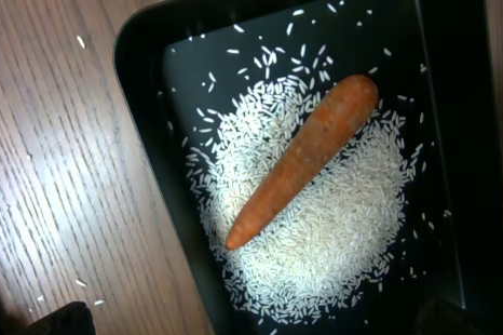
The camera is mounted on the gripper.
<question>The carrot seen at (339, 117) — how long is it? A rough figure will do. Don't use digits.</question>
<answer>thirteen centimetres</answer>
